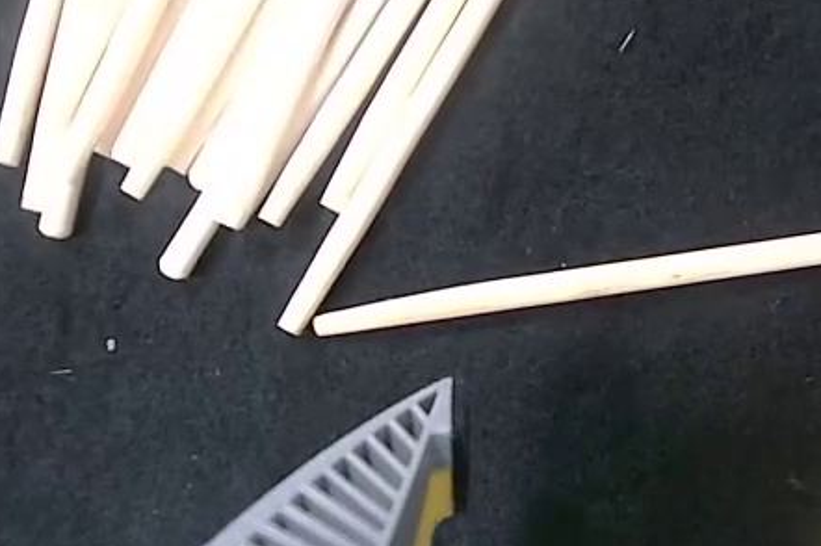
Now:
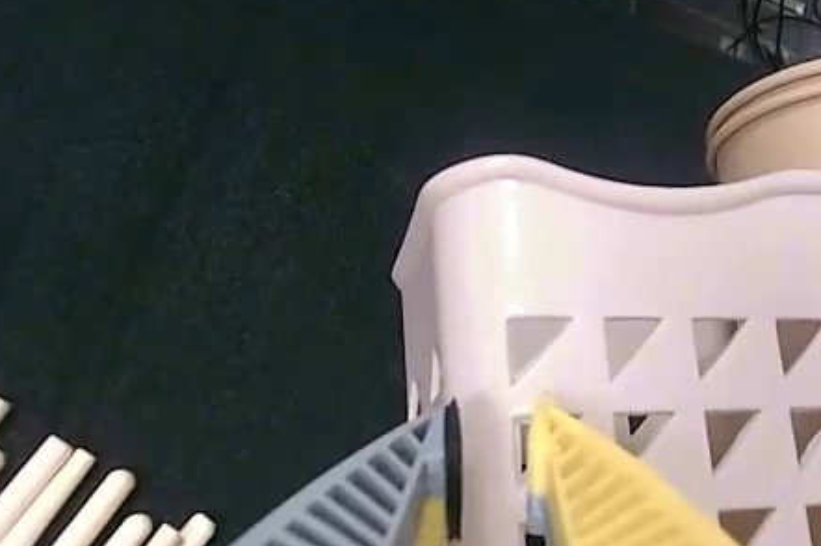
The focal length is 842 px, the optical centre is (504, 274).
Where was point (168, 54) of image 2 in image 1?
out of view
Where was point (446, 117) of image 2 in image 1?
out of view
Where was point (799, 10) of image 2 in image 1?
out of view
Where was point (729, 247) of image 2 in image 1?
out of view
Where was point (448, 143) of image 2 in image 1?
out of view
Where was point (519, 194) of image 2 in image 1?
out of view
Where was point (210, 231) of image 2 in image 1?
out of view
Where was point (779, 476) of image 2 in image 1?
out of view
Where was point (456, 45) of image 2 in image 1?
out of view
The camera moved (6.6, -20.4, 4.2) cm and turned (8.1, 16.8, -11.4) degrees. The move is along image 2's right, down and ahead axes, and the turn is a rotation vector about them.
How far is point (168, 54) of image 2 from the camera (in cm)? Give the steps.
Match in image 1: out of view, so can't triangulate
Estimated depth ≈ 21.2 cm
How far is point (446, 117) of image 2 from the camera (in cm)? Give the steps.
Match in image 1: out of view, so can't triangulate
Estimated depth ≈ 22.6 cm
